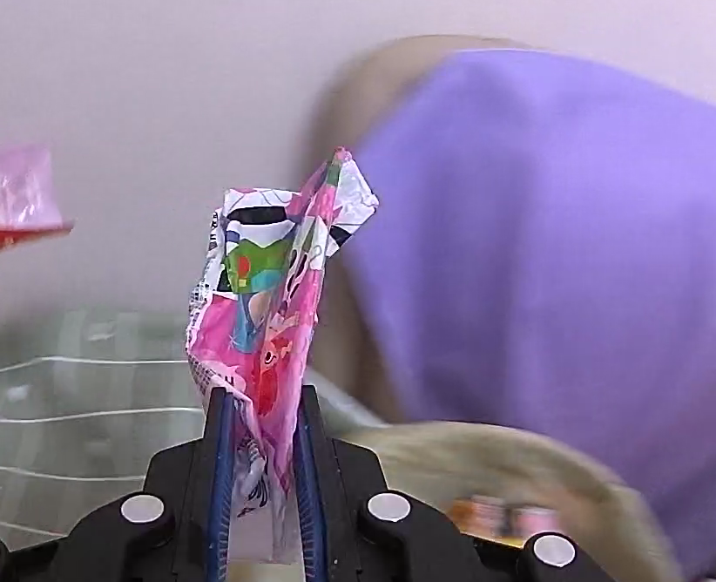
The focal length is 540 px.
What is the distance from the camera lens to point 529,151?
0.31 m

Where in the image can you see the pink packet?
[272, 314]

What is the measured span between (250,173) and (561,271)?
23.5cm

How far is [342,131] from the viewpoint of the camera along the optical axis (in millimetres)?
353

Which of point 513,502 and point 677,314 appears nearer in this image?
point 513,502

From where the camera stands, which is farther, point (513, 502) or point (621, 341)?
point (621, 341)

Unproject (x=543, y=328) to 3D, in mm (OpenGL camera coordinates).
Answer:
(118, -24, -328)

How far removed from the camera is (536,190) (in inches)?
12.34

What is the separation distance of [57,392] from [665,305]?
0.46m

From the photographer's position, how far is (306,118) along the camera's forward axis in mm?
381

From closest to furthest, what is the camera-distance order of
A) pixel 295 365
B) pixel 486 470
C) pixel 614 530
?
pixel 295 365, pixel 614 530, pixel 486 470

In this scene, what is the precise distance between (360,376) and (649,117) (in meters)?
0.30

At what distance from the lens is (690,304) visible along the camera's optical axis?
338mm

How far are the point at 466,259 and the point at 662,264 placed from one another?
144mm

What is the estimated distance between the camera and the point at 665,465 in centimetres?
40.3

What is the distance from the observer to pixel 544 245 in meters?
0.32

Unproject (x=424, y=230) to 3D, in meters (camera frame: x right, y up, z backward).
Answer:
(0.043, 0.038, -0.342)

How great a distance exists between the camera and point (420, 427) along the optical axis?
29.2cm
